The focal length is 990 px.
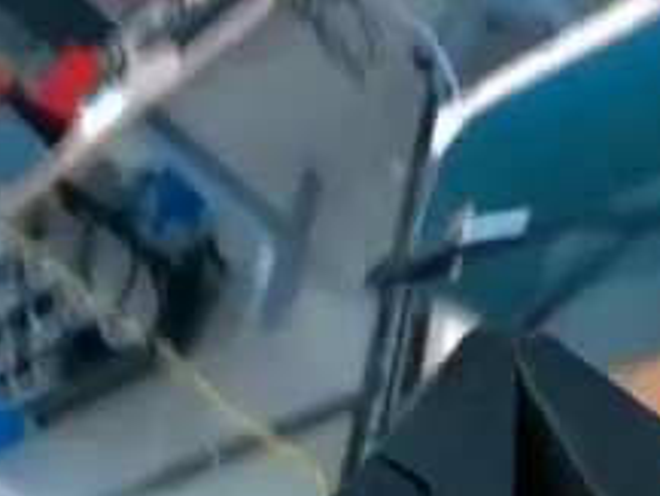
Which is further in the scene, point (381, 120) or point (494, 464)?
point (381, 120)

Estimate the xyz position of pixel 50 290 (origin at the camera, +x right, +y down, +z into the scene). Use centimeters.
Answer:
(-85.2, 12.8, 313.2)

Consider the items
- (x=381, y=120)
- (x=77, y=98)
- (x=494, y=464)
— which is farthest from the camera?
(x=381, y=120)

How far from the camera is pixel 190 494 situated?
261.8 centimetres

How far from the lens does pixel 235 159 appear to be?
13.062ft

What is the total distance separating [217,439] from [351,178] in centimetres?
93.8

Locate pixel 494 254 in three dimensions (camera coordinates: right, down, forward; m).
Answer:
(0.100, 0.003, 0.593)

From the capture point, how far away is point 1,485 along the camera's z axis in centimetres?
357.5

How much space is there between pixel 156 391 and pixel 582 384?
3170 millimetres

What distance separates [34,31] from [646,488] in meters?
4.647

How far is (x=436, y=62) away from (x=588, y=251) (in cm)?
255.4

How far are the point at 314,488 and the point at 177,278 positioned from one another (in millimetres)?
1261

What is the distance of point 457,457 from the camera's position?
0.074 meters

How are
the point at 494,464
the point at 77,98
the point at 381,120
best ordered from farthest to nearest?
the point at 381,120 > the point at 77,98 > the point at 494,464

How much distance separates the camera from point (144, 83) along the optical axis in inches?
98.49

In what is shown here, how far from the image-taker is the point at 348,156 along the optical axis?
10.721 ft

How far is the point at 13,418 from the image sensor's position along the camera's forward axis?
3.655 metres

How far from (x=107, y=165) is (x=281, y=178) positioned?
597mm

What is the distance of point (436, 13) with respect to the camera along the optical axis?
2950 mm

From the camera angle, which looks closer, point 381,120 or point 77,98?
point 77,98

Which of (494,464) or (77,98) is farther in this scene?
(77,98)

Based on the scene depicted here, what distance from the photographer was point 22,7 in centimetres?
435.6

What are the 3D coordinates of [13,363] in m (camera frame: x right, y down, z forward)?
(-1.037, 0.379, 3.385)
